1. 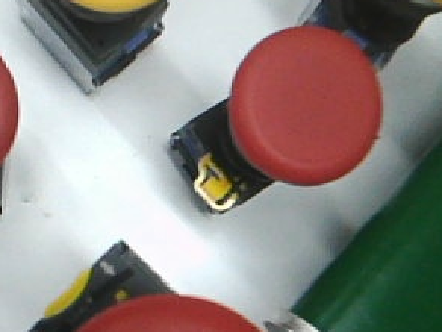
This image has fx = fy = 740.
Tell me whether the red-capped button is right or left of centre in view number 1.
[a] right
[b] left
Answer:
a
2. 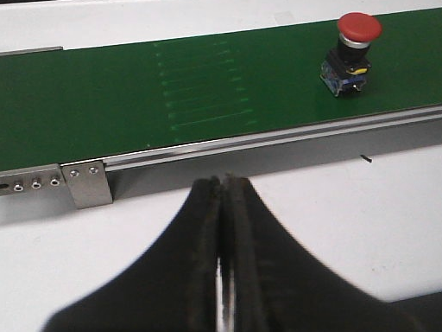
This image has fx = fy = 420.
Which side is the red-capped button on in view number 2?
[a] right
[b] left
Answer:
a
